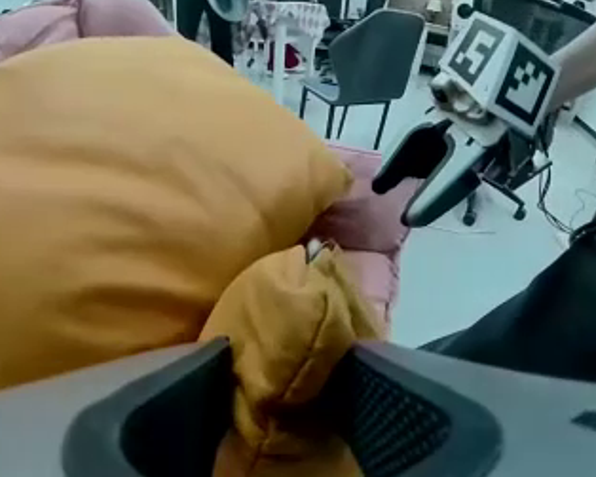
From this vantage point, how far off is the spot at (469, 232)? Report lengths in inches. 53.8 in
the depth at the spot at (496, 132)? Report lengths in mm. 203 mm
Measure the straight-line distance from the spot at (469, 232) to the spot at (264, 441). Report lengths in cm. 155.7 cm
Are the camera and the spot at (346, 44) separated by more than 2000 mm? No
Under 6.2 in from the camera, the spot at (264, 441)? Yes
